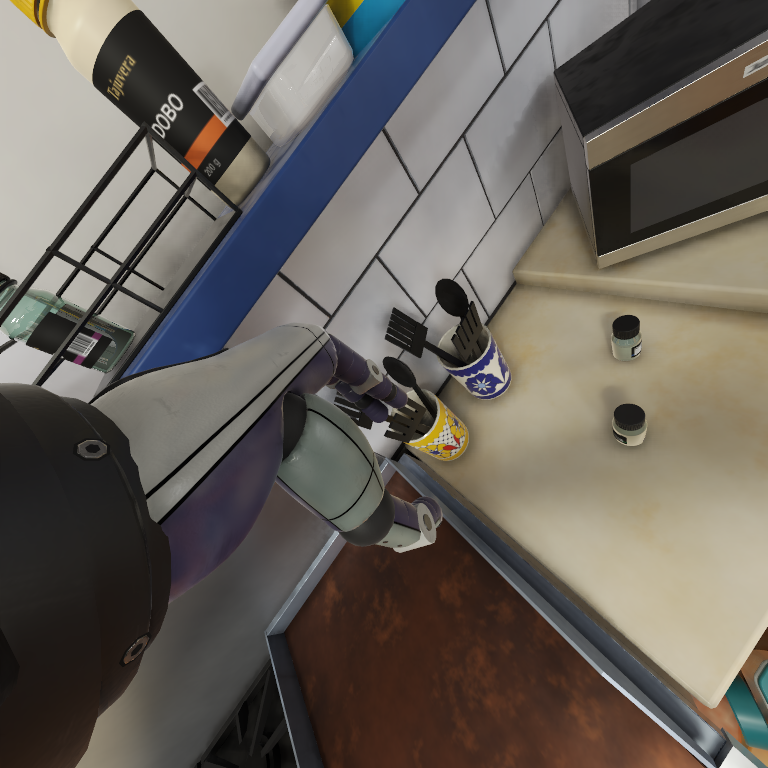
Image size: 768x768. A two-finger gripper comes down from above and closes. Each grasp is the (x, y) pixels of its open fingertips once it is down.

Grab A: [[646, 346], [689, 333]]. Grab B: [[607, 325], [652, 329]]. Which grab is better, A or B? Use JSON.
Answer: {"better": "B", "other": "misses"}

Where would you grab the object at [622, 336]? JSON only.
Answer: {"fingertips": [[606, 335], [647, 331]]}

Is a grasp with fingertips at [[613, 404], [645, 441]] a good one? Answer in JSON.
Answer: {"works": true}

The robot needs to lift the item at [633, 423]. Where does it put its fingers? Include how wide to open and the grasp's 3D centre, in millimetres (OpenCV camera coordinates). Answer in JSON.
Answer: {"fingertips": [[606, 420], [653, 423]], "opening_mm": 57, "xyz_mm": [401, 62, 460]}

